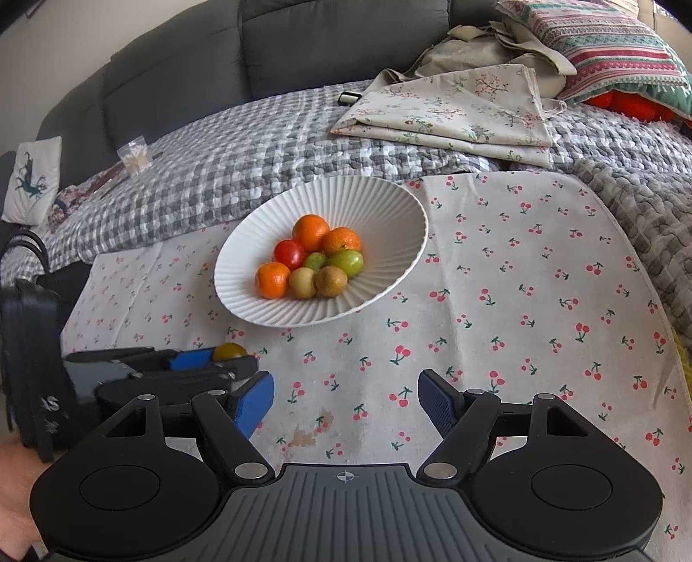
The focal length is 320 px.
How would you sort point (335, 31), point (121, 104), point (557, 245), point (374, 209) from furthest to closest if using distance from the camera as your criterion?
point (121, 104) → point (335, 31) → point (374, 209) → point (557, 245)

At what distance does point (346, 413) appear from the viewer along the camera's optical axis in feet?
0.750

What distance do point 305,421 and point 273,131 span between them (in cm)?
46.6

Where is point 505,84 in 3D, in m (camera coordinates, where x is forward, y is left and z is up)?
(0.386, -0.255, 0.345)

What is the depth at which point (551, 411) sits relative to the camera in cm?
7.4

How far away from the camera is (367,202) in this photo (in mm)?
348

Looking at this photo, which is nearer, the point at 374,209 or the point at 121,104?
the point at 374,209

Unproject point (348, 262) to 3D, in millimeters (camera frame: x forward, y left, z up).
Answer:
(284, -2, 33)

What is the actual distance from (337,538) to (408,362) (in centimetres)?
21.1

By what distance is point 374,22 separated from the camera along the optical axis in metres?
0.583

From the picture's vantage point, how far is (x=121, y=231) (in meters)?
0.466

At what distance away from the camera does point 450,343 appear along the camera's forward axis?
247 mm

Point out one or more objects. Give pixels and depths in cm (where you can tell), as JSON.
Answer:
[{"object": "cherry-print cloth", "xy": [519, 303], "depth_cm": 24.9}, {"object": "red tomato", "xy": [289, 254], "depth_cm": 30.7}, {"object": "yellow-green tomato", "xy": [228, 351], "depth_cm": 25.1}, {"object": "grey checked quilt", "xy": [259, 151], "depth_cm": 44.3}, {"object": "brown stain", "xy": [304, 436], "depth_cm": 22.4}, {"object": "striped pillow", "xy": [605, 48]}]

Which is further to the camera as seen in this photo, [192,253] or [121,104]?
[121,104]

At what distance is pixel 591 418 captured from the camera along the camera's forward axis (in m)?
0.170

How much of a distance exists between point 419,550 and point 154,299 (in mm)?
431

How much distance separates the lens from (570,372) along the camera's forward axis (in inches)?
7.77

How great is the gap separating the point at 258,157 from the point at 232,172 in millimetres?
45
